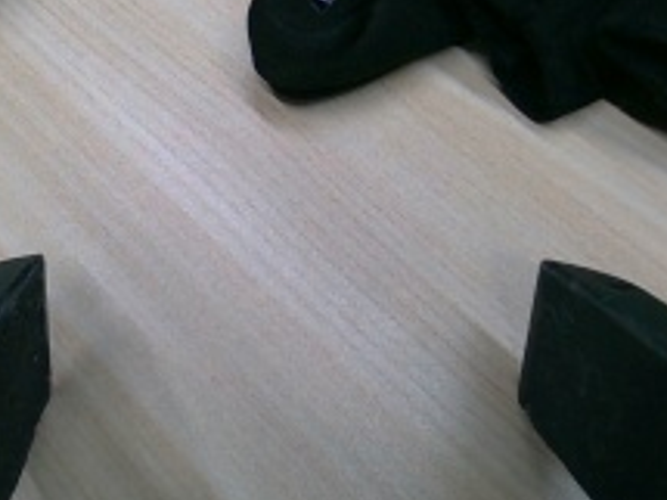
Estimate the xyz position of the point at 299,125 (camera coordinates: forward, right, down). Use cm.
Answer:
(12.9, -0.7, -2.4)

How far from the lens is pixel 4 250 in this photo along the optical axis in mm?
109

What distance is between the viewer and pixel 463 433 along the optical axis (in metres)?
0.107

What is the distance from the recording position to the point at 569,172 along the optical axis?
133 millimetres

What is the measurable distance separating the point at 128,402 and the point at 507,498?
0.058 meters

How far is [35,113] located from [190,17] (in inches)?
1.52

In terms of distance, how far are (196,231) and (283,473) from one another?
0.140ft

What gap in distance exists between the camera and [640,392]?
0.076 metres

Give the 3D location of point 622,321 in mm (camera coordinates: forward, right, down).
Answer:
(78, 30, 8)

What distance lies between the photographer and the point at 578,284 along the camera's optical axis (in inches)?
3.38

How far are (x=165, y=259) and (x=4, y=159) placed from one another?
0.037 meters

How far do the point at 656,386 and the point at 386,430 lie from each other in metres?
0.042

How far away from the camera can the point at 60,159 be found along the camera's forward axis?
0.388 ft

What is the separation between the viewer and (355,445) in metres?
0.104

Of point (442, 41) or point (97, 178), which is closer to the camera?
point (97, 178)

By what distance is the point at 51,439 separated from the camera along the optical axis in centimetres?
9.6

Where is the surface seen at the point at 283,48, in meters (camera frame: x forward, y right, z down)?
(0.124, -0.009, -0.037)

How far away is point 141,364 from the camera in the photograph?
10.4 cm

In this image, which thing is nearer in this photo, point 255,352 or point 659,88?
point 255,352
